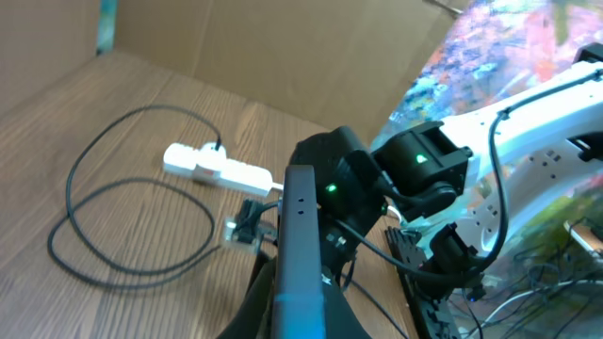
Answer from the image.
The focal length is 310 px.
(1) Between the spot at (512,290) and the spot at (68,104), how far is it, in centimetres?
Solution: 172.1cm
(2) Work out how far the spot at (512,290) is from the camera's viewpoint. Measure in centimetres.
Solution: 135.4cm
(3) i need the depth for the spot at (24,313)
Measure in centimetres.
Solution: 32.2cm
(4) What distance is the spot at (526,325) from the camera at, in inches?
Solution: 53.8in
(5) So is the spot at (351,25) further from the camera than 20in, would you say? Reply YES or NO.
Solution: YES
